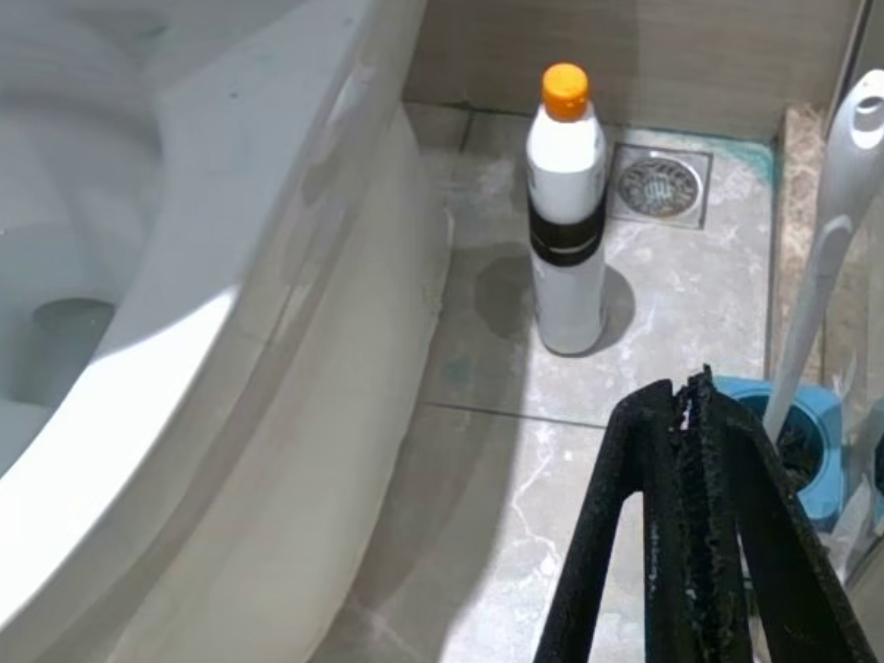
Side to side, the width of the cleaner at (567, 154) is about 5 cm.
